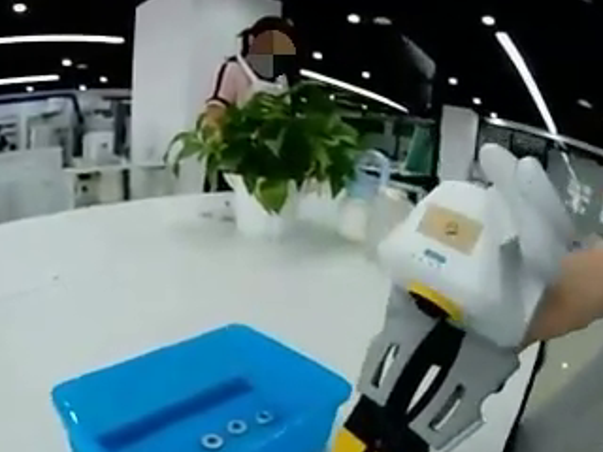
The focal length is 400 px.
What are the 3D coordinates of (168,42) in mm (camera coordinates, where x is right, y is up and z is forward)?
(-968, 1585, 2934)

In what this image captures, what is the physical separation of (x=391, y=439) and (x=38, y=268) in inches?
23.73

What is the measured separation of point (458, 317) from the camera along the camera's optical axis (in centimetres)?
15.4

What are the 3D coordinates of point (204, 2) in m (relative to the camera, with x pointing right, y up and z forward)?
(-0.633, 1.850, 2.790)

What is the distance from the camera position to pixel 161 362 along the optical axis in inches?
10.31

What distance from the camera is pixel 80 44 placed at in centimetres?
404.4

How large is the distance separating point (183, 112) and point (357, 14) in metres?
2.108

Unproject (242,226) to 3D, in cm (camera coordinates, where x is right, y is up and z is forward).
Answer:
(-13.0, -0.2, 87.6)

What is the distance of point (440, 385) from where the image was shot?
0.617 feet

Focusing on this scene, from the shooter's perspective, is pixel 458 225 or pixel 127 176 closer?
pixel 458 225

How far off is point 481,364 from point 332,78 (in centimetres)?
496.8

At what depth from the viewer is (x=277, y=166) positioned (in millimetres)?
756

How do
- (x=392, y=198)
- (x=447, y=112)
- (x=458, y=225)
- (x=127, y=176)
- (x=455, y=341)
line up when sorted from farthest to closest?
1. (x=447, y=112)
2. (x=127, y=176)
3. (x=392, y=198)
4. (x=455, y=341)
5. (x=458, y=225)

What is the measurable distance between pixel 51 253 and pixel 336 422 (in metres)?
0.609

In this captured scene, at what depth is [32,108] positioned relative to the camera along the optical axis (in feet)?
12.790

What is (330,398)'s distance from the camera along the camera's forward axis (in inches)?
9.52

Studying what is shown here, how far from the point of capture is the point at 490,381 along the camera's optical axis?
17.2 cm

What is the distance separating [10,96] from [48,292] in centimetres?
478.5

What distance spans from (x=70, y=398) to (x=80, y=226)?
73.3cm

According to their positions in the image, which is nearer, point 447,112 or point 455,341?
point 455,341

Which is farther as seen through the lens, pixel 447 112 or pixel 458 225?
pixel 447 112

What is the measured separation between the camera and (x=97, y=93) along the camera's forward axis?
431.1 centimetres

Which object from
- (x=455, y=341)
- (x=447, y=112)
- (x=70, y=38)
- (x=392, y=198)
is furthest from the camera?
(x=447, y=112)
